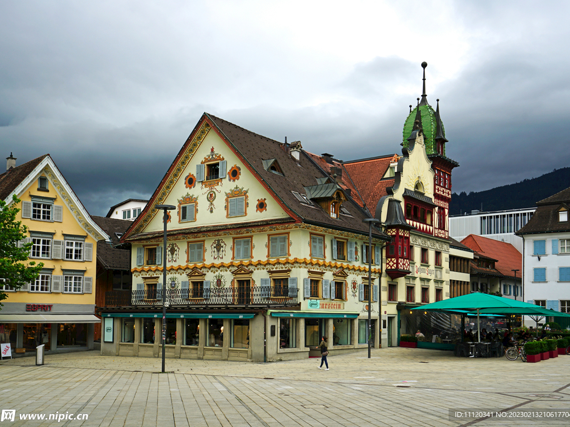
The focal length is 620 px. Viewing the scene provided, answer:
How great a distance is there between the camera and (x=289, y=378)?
26802mm

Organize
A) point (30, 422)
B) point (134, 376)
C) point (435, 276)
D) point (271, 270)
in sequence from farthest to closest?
point (435, 276), point (271, 270), point (134, 376), point (30, 422)

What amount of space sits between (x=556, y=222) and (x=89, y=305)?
46739 millimetres

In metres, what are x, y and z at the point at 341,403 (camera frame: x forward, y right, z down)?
(18.90, 1.73, 5.77)

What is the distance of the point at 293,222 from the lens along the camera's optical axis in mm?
39261

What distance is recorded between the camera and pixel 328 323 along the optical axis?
137ft

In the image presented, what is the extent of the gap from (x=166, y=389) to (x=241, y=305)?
48.9ft

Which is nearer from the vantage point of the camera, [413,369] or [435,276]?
[413,369]

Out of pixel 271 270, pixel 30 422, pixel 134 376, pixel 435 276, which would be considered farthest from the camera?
pixel 435 276

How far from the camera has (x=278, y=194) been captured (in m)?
39.9

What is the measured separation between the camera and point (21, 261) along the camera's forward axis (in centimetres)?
4378

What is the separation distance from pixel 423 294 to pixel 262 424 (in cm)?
4130

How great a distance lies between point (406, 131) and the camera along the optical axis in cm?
6248

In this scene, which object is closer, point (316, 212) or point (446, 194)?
point (316, 212)

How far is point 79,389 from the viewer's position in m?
22.9

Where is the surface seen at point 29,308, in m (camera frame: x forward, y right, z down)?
(44.94, -18.54, 6.91)

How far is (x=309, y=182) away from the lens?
47.3 metres

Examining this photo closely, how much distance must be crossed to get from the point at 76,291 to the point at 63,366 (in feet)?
48.0

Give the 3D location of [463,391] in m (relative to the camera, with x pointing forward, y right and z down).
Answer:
(21.48, 6.13, 6.13)

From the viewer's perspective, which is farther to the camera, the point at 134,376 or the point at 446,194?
the point at 446,194

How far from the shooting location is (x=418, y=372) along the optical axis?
95.4ft

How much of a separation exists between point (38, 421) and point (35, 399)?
14.4ft

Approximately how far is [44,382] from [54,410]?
28.2ft
